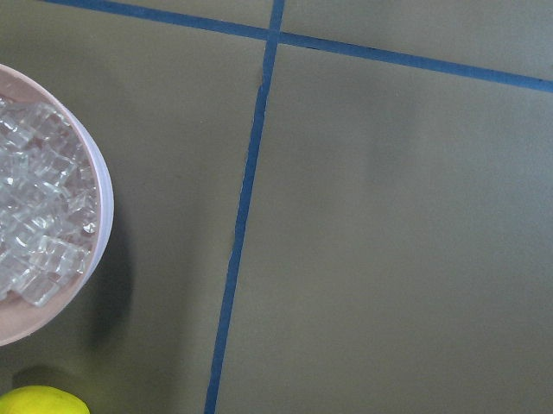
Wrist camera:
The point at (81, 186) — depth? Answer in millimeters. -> 312
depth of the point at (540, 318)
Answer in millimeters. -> 382
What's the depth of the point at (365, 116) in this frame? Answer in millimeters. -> 367
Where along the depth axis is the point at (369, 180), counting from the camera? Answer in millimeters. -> 371
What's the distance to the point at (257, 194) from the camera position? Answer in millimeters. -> 370
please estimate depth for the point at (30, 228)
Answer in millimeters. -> 309
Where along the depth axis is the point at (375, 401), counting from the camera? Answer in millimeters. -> 383
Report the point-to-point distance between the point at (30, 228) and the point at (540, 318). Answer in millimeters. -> 459
